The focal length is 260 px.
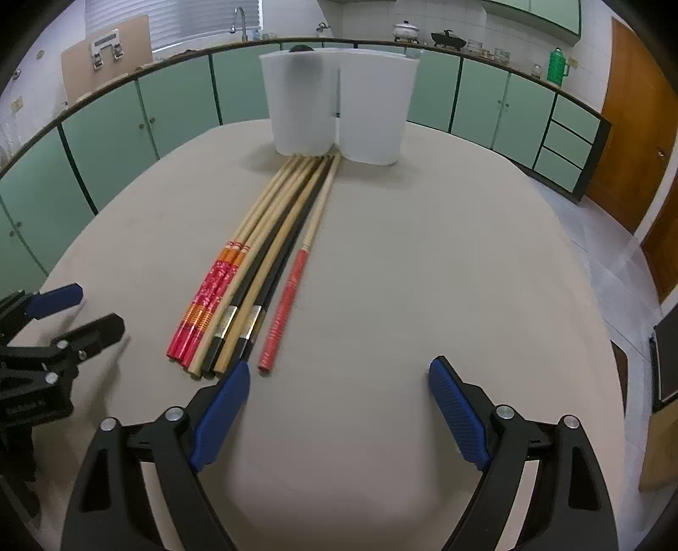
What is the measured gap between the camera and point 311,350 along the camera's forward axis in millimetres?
124

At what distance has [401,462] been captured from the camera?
90 millimetres

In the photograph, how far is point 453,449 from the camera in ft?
0.300

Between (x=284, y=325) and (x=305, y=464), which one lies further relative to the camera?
(x=284, y=325)

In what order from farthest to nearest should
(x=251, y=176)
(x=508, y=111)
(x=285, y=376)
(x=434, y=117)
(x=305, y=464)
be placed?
(x=434, y=117) → (x=508, y=111) → (x=251, y=176) → (x=285, y=376) → (x=305, y=464)

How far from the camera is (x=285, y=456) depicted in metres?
0.092

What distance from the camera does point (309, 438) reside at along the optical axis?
98 millimetres

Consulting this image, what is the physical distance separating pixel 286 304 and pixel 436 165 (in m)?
0.232

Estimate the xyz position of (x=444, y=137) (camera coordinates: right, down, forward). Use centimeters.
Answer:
(15.5, -22.1, 31.2)

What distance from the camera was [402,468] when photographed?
88mm

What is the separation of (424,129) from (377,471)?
15.96 inches

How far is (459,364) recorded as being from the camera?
0.386 feet

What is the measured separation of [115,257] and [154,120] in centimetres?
130.2

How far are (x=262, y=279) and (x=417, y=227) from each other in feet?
0.376

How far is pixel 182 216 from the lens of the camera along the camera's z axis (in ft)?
0.644

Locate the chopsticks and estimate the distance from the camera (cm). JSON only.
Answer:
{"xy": [254, 271], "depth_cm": 15.0}

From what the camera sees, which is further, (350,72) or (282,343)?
(350,72)

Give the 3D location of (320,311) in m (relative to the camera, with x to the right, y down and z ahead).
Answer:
(-0.009, 0.012, 0.138)
